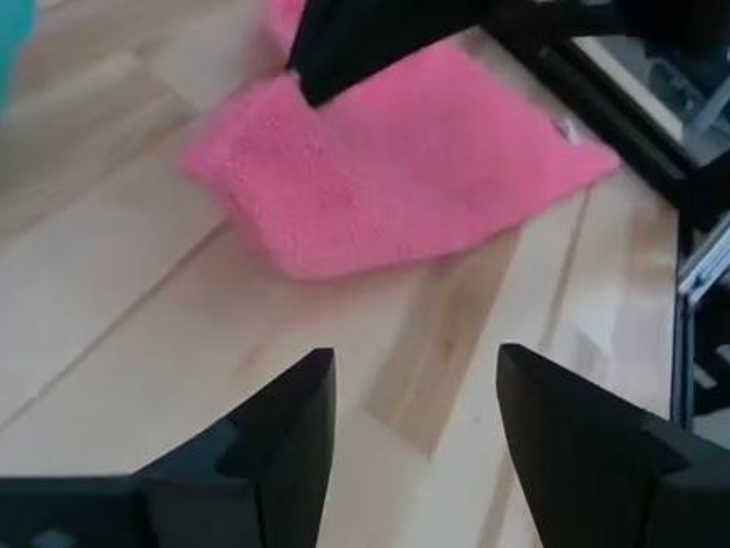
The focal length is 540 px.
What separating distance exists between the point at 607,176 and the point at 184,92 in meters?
0.35

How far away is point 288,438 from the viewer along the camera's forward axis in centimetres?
6.7

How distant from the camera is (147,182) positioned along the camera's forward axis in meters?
0.23

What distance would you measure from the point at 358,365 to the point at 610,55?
48.2 cm

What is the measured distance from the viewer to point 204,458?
0.06 m

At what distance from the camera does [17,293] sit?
0.587ft

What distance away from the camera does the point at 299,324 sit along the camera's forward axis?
230 mm

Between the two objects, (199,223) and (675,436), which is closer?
(675,436)

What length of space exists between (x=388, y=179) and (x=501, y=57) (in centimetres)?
23.4

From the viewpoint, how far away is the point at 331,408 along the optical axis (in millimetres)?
96

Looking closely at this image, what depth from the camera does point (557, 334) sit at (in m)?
0.32

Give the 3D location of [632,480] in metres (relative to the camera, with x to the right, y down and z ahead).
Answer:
(0.030, 0.023, 0.061)

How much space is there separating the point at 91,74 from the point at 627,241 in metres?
0.38

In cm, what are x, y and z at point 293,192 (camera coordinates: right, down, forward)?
(-3.4, -3.9, 26.0)

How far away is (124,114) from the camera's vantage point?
0.773 ft

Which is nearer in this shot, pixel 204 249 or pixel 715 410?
pixel 204 249

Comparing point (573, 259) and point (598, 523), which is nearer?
point (598, 523)

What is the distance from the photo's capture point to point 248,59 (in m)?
0.29

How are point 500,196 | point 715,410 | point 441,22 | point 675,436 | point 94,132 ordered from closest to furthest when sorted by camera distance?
point 675,436 → point 441,22 → point 94,132 → point 500,196 → point 715,410

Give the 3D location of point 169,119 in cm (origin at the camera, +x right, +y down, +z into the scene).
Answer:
(-9.0, -7.1, 24.7)

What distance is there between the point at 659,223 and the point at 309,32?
40.1 cm

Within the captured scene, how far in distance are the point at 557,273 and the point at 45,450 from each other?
0.29 metres

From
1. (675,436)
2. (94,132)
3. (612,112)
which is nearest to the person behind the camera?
(675,436)
